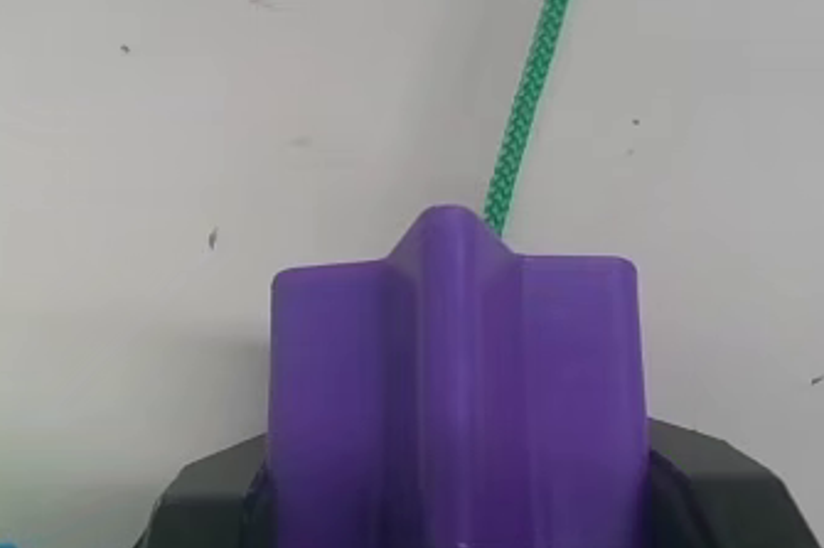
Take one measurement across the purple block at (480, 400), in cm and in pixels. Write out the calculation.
Actual size ≈ 3.3 cm
Opposite edges: (269, 400), (643, 400)
Size in pixels = 643 − 269 = 374 px
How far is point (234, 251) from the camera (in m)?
0.12
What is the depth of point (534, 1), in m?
0.12
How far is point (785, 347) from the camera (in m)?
0.11
